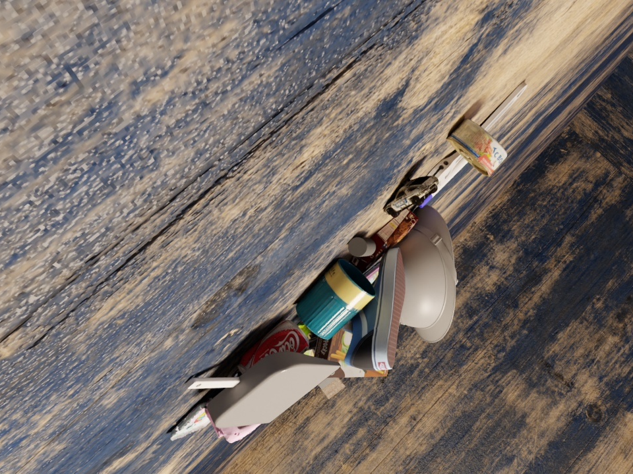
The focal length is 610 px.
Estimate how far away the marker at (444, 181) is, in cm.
113.9
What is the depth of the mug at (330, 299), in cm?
97.9
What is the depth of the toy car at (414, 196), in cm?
91.0
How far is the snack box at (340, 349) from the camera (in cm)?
109.3
